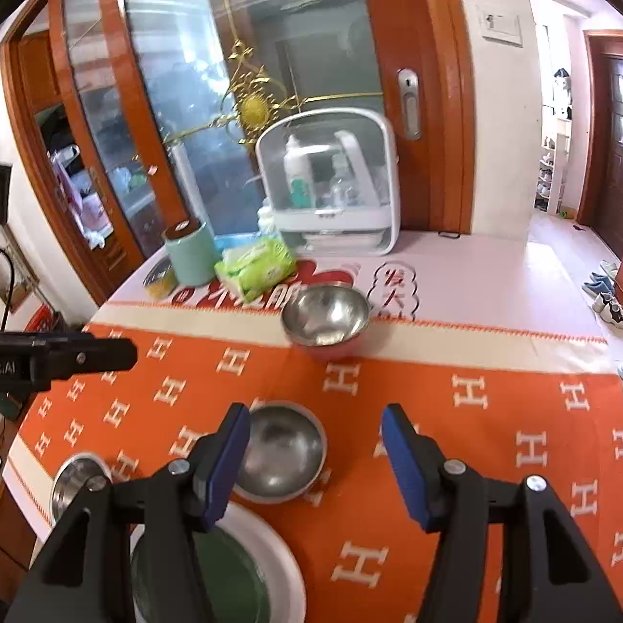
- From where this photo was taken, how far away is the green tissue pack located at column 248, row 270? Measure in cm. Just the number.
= 51.8
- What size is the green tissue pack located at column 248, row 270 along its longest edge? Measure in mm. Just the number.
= 141
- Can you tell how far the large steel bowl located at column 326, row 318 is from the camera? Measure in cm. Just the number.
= 42.2
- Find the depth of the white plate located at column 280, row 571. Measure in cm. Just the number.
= 21.6
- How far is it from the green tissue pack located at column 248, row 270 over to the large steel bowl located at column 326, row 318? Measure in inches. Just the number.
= 7.5
